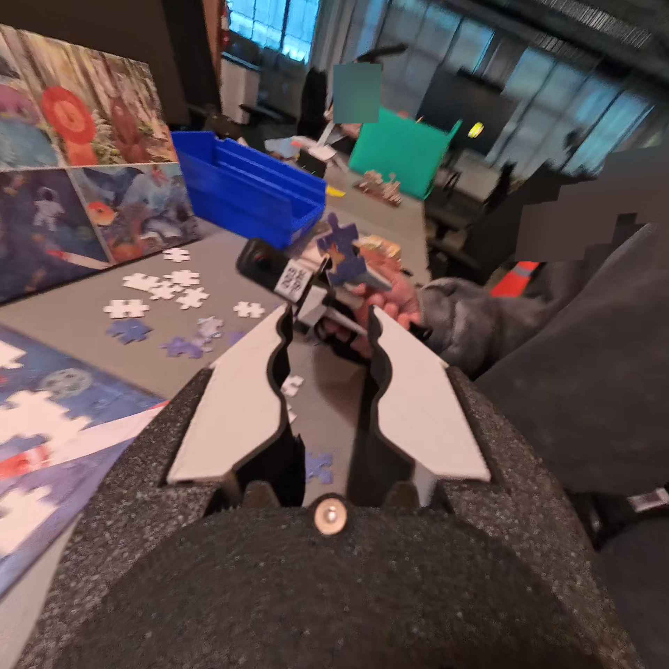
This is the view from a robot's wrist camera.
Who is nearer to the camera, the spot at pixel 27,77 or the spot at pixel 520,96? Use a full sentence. Comparing how far the spot at pixel 27,77 and the spot at pixel 520,96 are from the camera, the nearer is the spot at pixel 27,77.
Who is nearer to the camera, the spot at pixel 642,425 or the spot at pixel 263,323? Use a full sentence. Comparing how far the spot at pixel 642,425 and the spot at pixel 263,323 are from the camera, the nearer is the spot at pixel 263,323.
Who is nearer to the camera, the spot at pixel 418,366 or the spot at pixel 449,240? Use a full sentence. Comparing how far the spot at pixel 418,366 and the spot at pixel 449,240 are from the camera, the nearer is the spot at pixel 418,366.
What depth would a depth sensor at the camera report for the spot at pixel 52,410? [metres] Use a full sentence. The depth at the spot at pixel 52,410 is 0.225 m.
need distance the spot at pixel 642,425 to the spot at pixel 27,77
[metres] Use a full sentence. The distance of the spot at pixel 642,425 from the spot at pixel 27,77 is about 0.555 m.
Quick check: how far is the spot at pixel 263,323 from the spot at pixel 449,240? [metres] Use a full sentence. The distance separating the spot at pixel 263,323 and the spot at pixel 449,240 is roughly 3.496 m.
